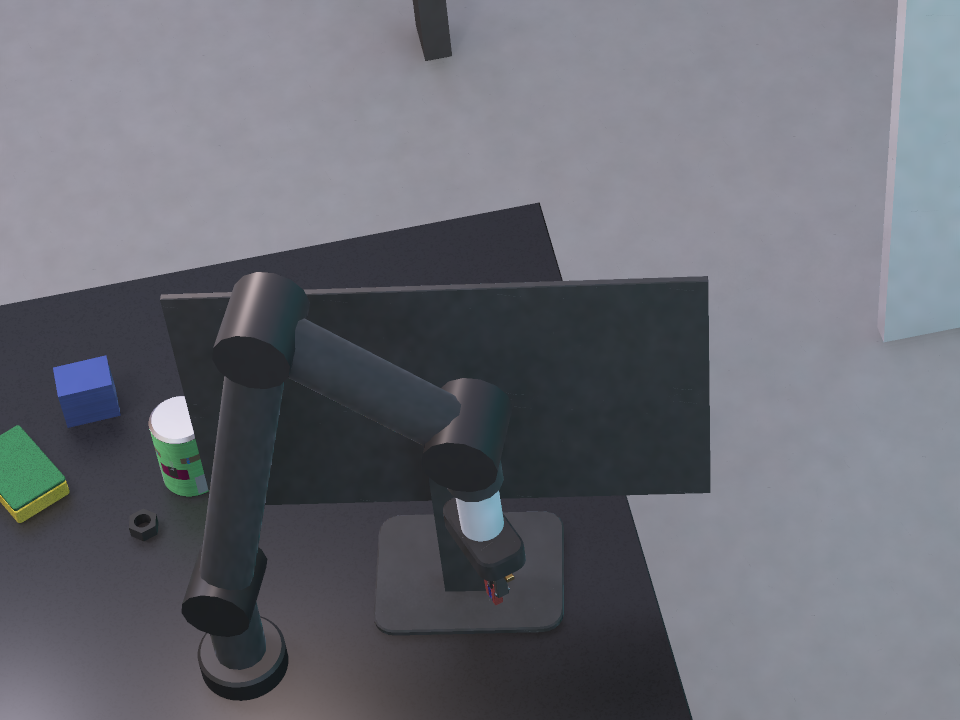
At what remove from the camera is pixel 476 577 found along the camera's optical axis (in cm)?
288.5

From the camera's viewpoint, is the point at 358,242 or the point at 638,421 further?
the point at 358,242

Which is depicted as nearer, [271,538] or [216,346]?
[216,346]

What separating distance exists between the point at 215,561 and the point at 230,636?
0.120m

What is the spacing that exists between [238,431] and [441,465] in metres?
0.209

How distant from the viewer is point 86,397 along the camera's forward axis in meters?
3.098

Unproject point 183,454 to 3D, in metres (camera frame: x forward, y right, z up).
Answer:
(2.976, -0.352, -0.112)

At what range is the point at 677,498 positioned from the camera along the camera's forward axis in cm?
382.0

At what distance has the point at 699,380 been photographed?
2654mm

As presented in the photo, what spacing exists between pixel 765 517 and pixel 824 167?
29.83 inches

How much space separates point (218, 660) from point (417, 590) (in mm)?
247

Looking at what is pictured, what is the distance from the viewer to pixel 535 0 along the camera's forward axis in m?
4.604

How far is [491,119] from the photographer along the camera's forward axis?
4.404 metres

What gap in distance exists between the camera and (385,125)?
4.415 metres

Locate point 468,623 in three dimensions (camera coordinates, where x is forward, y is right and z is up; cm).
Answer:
(287.5, -1.3, -30.3)

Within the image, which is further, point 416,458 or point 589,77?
point 589,77

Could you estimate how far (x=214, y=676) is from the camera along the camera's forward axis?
9.264 ft
